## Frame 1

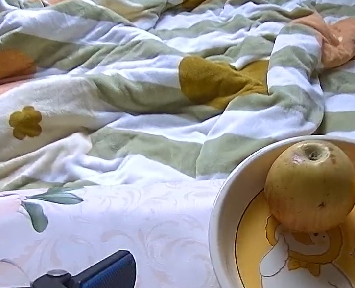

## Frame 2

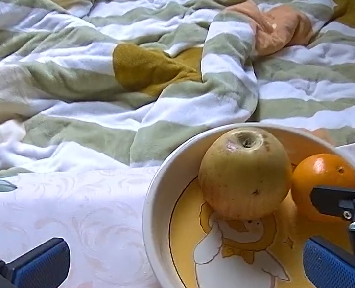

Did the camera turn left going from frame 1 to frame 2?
no

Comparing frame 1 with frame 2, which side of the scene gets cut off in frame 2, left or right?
left

